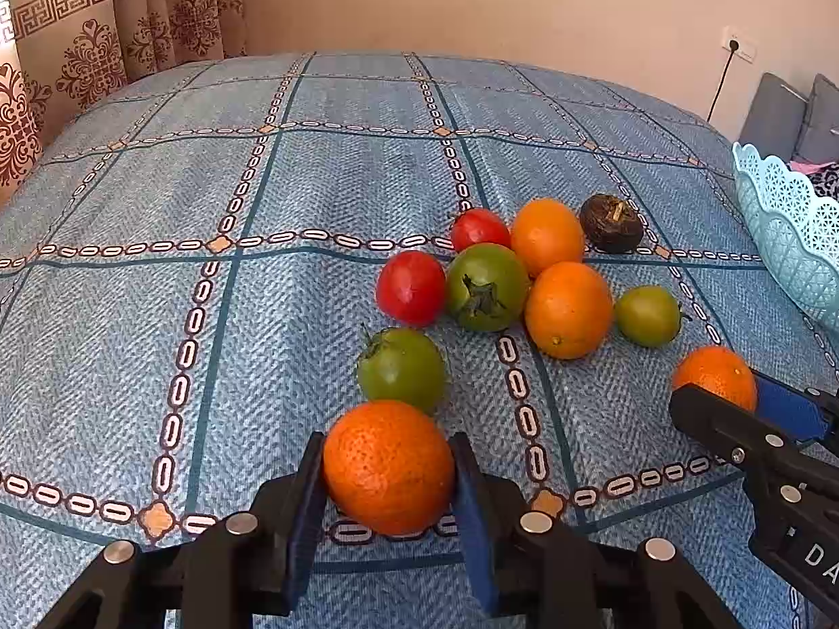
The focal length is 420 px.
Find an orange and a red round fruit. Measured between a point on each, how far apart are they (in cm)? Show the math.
Orange: pixel (388, 464), depth ≈ 9.6 cm
Red round fruit: pixel (410, 290), depth ≈ 15.1 cm
Gap across the image ≈ 4.9 cm
Depth gap = 15.1 - 9.6 = 5.5 cm
Straight-line distance = √(gap across the image² + depth gap²) = √(4.9² + 5.5²) = 7.4 cm
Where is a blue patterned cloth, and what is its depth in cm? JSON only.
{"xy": [143, 341], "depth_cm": 15.1}
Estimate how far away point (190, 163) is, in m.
0.232
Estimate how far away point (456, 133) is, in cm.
27.8
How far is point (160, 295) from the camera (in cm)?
16.5
